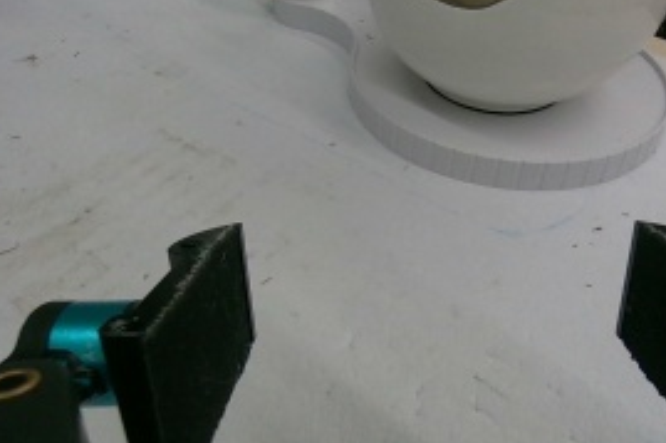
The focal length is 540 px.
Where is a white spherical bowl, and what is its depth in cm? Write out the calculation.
Location: (516, 55)
Edge pixels: (394, 50), (637, 50)
Apparent size = 637 − 394 = 243 px
True size ≈ 10.1 cm
Depth = focal length × true size / apparent size = 540 × 10.1 / 243 = 22.4 cm
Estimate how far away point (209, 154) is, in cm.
24.8
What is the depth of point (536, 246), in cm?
21.6
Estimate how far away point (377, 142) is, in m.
0.258
